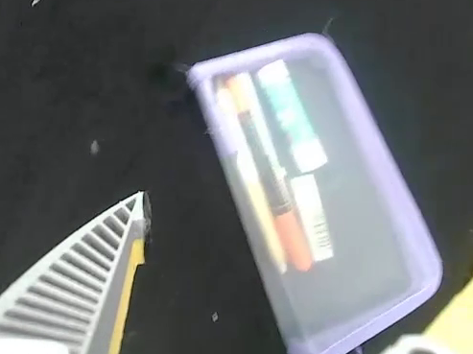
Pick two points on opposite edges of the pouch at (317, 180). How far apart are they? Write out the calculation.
Physical size: about 22.8 cm
Opposite edges: (268, 44), (374, 335)
Size in pixels = sqrt((374 - 268)^2 + (335 - 44)^2) = 310 px
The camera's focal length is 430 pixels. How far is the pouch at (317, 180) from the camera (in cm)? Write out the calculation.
Distance = focal length * physical size / size in pixels = 430 * 22.8 / 310 = 31.6 cm
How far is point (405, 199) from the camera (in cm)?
34.5
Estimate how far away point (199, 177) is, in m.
0.31
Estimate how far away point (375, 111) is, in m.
0.35
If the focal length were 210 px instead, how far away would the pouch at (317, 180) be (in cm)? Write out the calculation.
Distance = focal length * physical size / size in pixels = 210 * 22.8 / 310 = 15.4 cm
